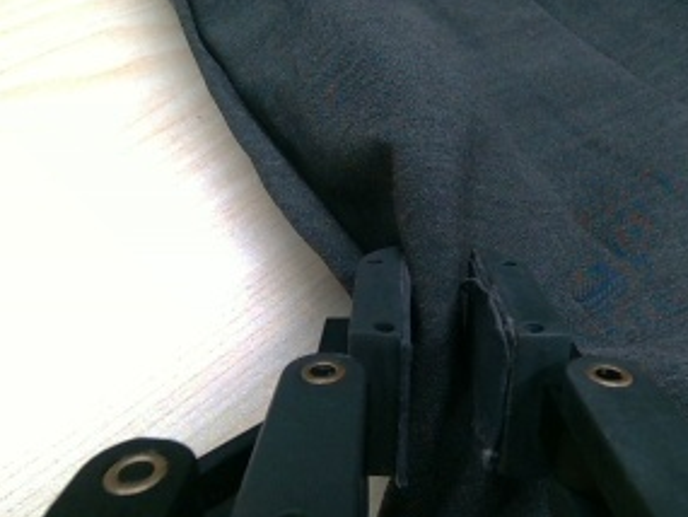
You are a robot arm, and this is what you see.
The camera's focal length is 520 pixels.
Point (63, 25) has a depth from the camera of 18.1 centimeters.
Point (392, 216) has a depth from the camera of 10.9 centimeters.
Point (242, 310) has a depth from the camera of 13.6 centimeters.
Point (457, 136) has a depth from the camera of 12.0 centimeters.
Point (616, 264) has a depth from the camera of 13.3 centimeters.
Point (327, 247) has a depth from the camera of 11.9 centimeters.
